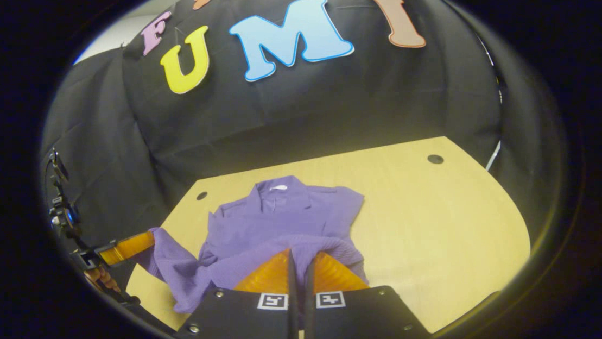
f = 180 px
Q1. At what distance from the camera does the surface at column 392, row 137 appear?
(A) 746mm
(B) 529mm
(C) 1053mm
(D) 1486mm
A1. B

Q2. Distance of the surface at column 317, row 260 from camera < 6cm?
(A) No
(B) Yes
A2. A

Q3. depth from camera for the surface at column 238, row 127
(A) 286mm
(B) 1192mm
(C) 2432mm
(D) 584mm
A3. D

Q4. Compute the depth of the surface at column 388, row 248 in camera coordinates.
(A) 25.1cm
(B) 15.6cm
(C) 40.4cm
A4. A

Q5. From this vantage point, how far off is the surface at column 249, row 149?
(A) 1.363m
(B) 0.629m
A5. B

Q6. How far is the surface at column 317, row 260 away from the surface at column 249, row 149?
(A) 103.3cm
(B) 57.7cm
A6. B

